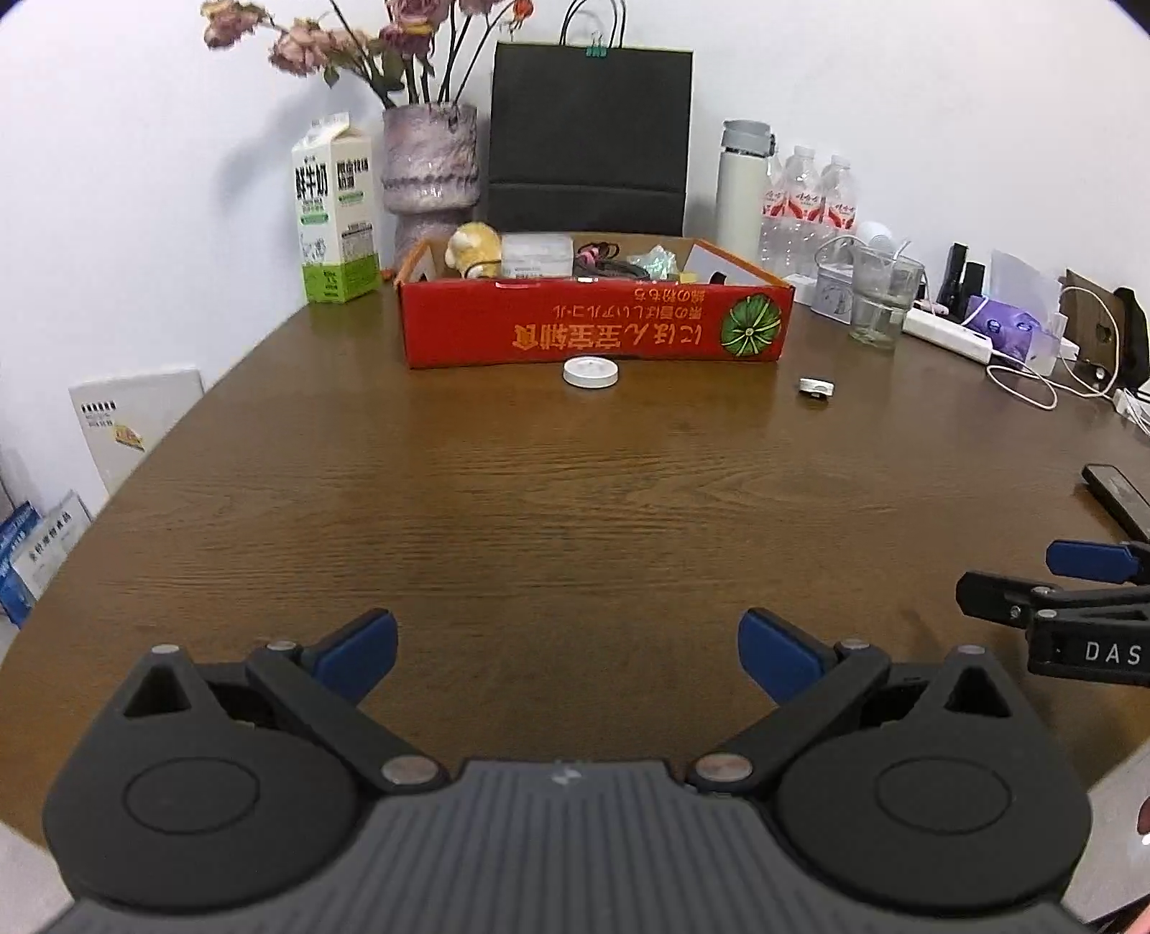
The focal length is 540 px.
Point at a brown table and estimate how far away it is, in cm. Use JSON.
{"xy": [576, 504], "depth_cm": 27.1}
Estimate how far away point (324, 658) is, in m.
0.099
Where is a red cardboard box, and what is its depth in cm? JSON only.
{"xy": [597, 331], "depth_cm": 40.7}
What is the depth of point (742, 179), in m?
0.565
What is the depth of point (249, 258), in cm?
71.4
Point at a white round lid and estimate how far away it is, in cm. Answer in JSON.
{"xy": [590, 372], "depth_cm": 38.7}
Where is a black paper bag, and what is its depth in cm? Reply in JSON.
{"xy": [590, 137], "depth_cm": 56.8}
